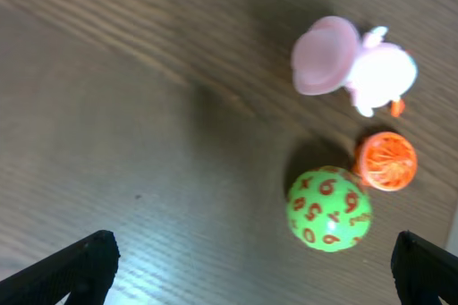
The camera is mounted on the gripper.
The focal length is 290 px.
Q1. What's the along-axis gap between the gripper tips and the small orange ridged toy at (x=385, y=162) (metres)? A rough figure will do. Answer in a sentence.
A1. The gripper's remaining advance to be level with the small orange ridged toy at (x=385, y=162) is 0.15 metres.

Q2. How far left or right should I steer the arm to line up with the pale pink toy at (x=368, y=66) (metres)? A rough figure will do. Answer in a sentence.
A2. The left-right offset of the pale pink toy at (x=368, y=66) with respect to the end effector is 0.10 metres to the right.

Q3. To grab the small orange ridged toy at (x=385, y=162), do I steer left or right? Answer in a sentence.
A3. For alignment with the small orange ridged toy at (x=385, y=162), the direction of travel is right.

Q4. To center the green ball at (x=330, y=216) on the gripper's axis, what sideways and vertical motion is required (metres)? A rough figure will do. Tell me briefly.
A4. Shift 0.06 metres to the right and 0.06 metres down.

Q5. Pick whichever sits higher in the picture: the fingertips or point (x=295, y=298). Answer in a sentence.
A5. The fingertips are higher in the picture.

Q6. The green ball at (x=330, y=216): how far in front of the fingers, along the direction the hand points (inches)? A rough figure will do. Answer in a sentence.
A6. The forward offset of the green ball at (x=330, y=216) from the gripper's fingertips along the approach axis is 3 inches.

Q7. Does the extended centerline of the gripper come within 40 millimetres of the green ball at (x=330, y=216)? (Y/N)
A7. N

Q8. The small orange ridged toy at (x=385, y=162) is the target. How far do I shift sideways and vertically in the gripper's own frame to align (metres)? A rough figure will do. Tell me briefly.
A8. Shift 0.12 metres to the right and 0.05 metres down.

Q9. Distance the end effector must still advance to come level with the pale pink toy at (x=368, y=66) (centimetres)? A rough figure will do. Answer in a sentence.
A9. The forward offset of the pale pink toy at (x=368, y=66) from the gripper's fingertips along the approach axis is 18 centimetres.

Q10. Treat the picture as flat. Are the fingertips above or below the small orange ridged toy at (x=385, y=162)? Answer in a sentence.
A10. In the picture, the fingertips are below the small orange ridged toy at (x=385, y=162).

